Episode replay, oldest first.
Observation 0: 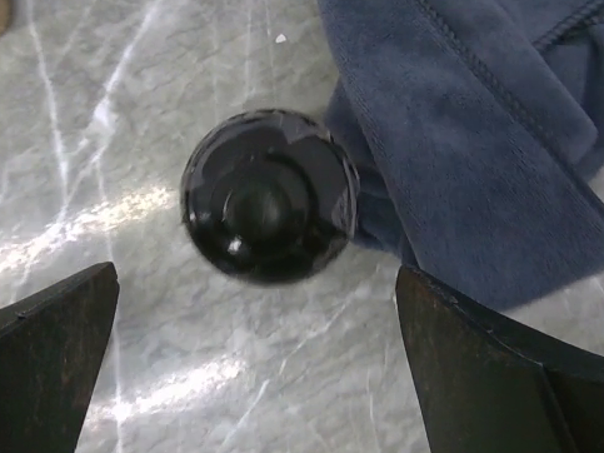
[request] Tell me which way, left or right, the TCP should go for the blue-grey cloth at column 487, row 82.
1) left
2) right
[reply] 2
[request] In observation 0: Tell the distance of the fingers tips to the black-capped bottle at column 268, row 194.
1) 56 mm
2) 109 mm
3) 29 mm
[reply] 3
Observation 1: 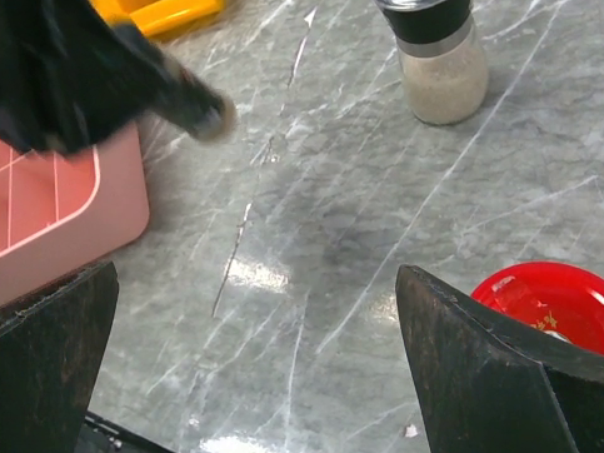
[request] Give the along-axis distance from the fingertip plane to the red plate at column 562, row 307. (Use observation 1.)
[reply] 13 mm
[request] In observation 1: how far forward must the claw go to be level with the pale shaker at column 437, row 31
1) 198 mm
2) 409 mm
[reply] 1
